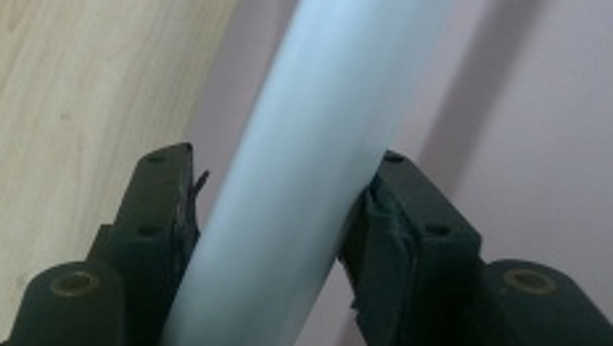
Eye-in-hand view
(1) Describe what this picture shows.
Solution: A close-up from a gripper camera shows a long, smooth, pale cylindrical object running diagonally between two gripper fingers, with a light wood-grain surface and a plain pale purplish-grey surface behind it.
(2) What's the depth to point (136, 236)?
Solution: 8.2 cm from the camera.
(3) When you look at this photo, can you tell me which of the two, the white handle seen at (307, 154) or point (556, 257), is positioned farther away from the camera that took it?
Solution: I think point (556, 257).
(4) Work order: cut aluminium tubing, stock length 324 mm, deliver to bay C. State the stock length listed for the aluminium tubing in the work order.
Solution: 324 mm
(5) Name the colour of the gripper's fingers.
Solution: Black
